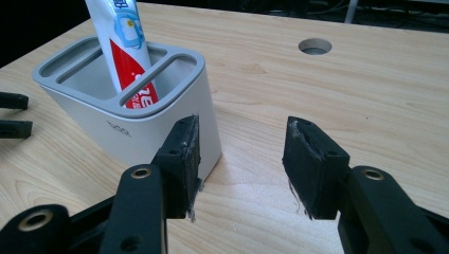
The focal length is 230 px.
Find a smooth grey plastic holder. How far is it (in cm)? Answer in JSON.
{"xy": [128, 130], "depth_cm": 15.2}
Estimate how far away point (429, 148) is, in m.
0.219
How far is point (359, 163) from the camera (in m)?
0.219
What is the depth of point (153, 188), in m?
0.062
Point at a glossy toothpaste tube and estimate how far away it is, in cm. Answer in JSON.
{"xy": [114, 13], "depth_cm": 17.2}
